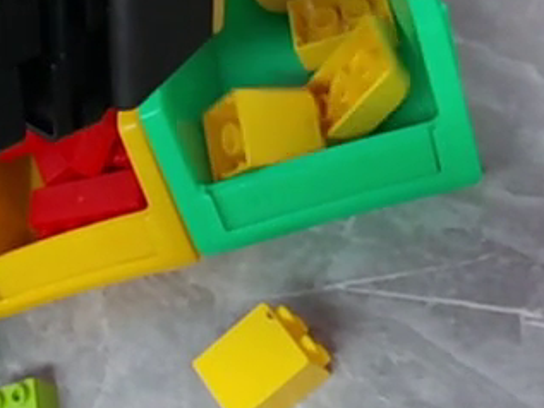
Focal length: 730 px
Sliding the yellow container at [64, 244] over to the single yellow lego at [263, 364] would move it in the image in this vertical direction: down.
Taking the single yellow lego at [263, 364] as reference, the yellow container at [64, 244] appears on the left side in the photo.
